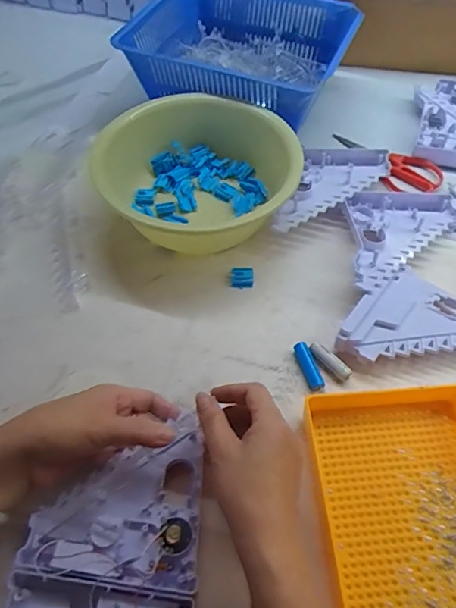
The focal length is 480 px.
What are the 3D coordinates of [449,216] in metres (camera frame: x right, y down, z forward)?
(0.270, -0.107, 0.585)

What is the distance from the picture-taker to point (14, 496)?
36.6cm

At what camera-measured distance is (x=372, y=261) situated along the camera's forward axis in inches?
20.65

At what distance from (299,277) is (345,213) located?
105mm

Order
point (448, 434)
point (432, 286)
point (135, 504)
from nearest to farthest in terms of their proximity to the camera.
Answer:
1. point (135, 504)
2. point (448, 434)
3. point (432, 286)

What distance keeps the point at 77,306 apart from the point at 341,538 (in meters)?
0.34

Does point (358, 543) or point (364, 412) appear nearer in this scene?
point (358, 543)

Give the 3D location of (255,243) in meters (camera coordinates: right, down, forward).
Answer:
(0.033, -0.072, 0.571)

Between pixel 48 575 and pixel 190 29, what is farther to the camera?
pixel 190 29

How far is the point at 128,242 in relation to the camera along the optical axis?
0.57 metres

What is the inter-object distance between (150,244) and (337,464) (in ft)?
1.04

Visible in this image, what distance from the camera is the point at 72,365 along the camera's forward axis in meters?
0.48

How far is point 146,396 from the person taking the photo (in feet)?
1.42

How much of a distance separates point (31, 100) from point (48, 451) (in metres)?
0.58

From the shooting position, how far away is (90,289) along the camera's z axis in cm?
52.9

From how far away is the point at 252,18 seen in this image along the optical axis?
0.76 m

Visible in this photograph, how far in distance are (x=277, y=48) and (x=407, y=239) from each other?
0.39 metres

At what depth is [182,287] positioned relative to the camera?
53.7 centimetres

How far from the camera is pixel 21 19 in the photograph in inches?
34.38

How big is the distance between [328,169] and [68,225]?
1.115ft

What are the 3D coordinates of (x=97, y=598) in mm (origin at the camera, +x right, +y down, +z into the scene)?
(-95, 215, 351)

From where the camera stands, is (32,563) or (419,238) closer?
(32,563)

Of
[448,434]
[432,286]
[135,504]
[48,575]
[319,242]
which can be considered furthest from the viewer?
[319,242]
